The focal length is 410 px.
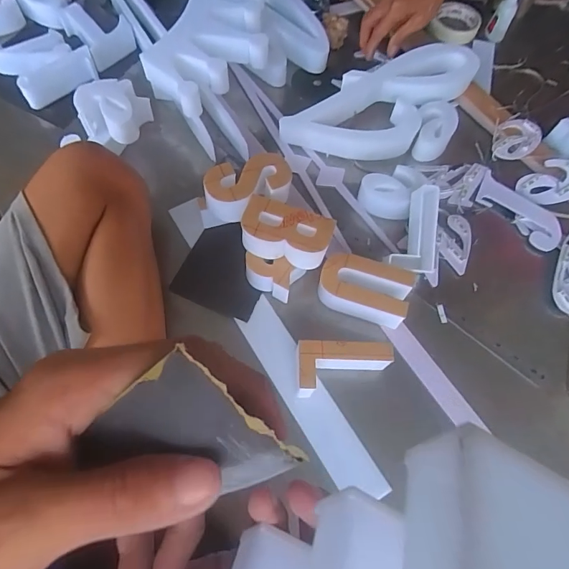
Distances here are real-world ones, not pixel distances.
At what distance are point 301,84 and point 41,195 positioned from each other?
0.511 meters

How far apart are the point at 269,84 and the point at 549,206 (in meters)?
0.493

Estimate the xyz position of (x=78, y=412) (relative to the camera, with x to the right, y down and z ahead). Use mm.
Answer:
(-63, 39, 124)

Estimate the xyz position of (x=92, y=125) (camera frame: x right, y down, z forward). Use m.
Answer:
(-0.285, -0.235, 0.611)

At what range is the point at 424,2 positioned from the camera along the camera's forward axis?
66.0 centimetres

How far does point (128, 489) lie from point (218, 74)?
2.135ft

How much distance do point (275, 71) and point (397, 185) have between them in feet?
0.943

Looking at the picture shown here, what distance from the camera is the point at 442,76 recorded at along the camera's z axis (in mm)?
672

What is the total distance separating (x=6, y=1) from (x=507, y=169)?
0.930m

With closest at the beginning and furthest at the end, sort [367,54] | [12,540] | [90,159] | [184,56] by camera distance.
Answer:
1. [12,540]
2. [90,159]
3. [184,56]
4. [367,54]

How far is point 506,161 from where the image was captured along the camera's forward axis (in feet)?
2.177

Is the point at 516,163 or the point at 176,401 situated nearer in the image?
the point at 176,401

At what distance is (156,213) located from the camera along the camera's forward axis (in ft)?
1.981

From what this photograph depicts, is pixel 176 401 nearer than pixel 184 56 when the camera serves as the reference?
Yes

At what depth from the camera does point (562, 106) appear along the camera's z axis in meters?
0.757

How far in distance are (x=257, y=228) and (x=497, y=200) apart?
0.381 m

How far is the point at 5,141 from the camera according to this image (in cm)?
65.8

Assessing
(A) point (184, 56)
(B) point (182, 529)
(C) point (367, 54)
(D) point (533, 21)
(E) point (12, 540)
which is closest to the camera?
(E) point (12, 540)

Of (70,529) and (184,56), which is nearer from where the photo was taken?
(70,529)

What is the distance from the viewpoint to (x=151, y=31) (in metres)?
0.745

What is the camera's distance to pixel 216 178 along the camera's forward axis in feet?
1.714

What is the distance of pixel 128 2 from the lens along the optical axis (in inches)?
30.72

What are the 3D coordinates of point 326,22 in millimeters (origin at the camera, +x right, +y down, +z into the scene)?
(72, -462, 739)
